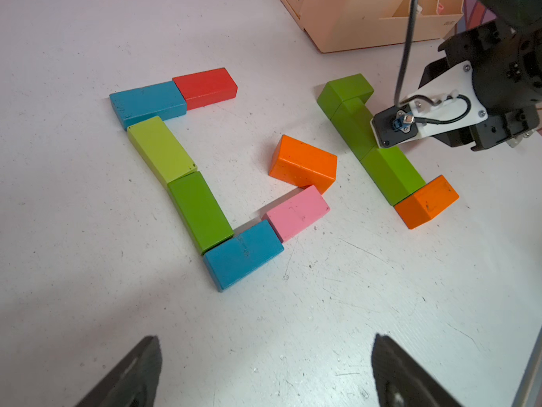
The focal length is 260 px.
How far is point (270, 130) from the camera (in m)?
0.290
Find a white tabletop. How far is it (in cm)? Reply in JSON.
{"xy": [8, 174], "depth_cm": 19.6}
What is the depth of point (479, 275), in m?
0.290
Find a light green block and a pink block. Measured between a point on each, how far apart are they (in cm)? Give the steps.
Light green block: at (160, 149), depth ≈ 22.5 cm
Pink block: at (296, 213), depth ≈ 23.7 cm
Difference across the image ≈ 12.8 cm
Depth difference = 23.7 - 22.5 = 1.2 cm
Straight-line distance = sqrt(difference across the image^2 + depth difference^2) = sqrt(12.8^2 + 1.2^2) = 12.9 cm
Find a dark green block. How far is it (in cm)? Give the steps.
Pixel: (201, 211)
Edges: (182, 176), (217, 244)
Size in the image = sqrt((217 - 182)^2 + (244 - 176)^2) = 76 px
Actual size ≈ 6.1 cm
Depth = focal length * actual size / size in the image = 260 * 6.1 / 76 = 20.9 cm
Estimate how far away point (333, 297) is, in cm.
23.0
